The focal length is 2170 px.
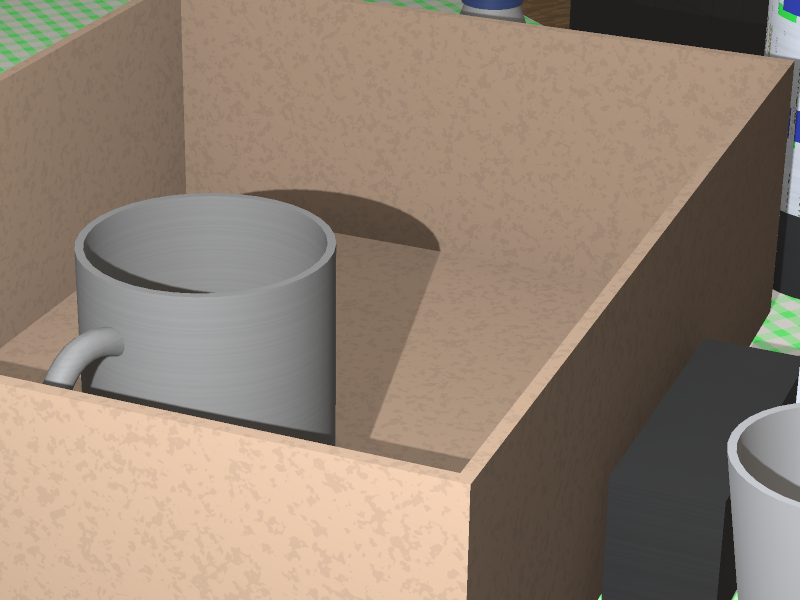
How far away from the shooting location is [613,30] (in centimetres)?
172.7

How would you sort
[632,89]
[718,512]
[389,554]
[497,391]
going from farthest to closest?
[632,89] > [497,391] > [718,512] > [389,554]

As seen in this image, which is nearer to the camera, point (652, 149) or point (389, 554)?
point (389, 554)

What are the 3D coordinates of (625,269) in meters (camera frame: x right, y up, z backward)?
(0.076, 0.010, -0.735)

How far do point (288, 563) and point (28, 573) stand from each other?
0.093 m

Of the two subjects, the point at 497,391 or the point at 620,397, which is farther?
the point at 497,391

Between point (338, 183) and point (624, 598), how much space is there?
344mm

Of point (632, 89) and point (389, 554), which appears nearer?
point (389, 554)

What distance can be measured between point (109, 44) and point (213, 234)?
8.15 inches

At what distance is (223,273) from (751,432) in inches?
8.31

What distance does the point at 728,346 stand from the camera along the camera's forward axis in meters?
0.836

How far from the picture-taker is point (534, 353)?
0.939 m

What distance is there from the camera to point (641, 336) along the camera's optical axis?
0.761 m

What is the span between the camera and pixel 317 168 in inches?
41.14

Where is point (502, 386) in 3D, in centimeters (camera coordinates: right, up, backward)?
(4.3, -3.6, -91.1)

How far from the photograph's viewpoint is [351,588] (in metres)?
0.631

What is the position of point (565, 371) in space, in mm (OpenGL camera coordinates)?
(51, -22, -674)

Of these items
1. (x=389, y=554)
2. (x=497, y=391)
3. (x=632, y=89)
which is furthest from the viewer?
(x=632, y=89)

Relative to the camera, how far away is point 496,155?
1005 millimetres

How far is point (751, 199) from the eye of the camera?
90.2cm

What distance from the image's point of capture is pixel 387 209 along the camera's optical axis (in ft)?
3.409

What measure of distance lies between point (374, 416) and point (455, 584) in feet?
0.890

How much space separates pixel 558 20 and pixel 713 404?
3.722 m
